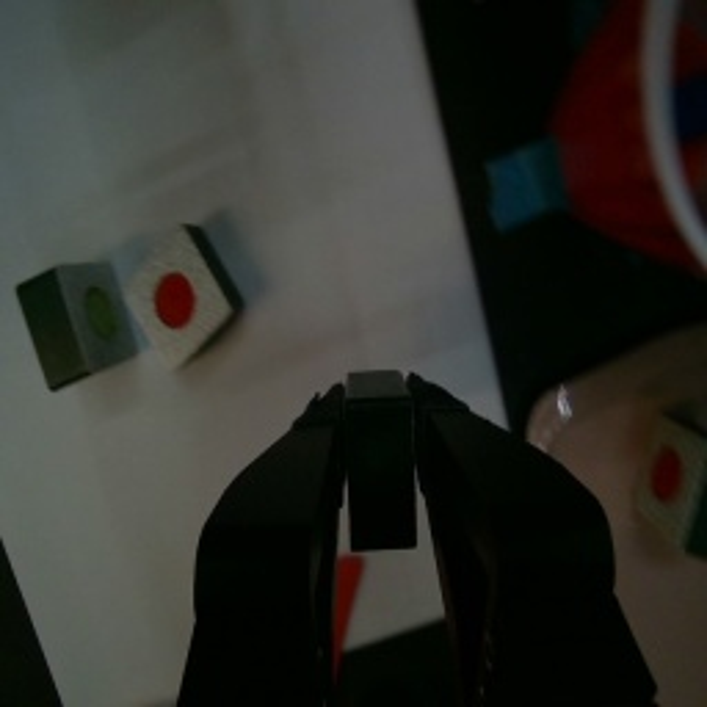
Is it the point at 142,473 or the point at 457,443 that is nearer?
the point at 457,443

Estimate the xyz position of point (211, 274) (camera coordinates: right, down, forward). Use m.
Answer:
(-0.073, -0.030, 0.216)

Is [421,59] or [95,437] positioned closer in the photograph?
[421,59]

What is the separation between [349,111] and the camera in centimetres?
21.2

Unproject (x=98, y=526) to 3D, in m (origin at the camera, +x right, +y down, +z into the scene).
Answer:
(-0.152, 0.076, 0.252)

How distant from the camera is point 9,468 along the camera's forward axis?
25.1 cm

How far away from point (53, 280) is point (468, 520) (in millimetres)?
224

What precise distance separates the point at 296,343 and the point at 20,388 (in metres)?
0.162

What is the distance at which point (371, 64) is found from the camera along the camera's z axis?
209 millimetres

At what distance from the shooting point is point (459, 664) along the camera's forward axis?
3.93 inches

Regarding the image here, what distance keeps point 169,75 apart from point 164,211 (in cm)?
5.0

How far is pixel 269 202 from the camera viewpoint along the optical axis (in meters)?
0.221

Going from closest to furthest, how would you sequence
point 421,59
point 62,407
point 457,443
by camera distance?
point 457,443 → point 421,59 → point 62,407

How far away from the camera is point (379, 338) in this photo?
22.6 centimetres

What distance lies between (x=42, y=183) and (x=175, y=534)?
0.160 meters

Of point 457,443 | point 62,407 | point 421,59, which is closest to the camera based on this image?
point 457,443

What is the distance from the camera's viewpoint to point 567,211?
0.210 m

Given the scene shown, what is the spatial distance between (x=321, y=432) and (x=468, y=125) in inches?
6.11

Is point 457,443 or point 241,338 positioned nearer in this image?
point 457,443

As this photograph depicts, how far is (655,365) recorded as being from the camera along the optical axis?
217 mm

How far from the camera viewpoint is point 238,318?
230 mm

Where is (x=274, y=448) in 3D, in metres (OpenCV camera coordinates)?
(-0.019, 0.016, 0.099)

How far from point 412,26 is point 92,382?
221mm
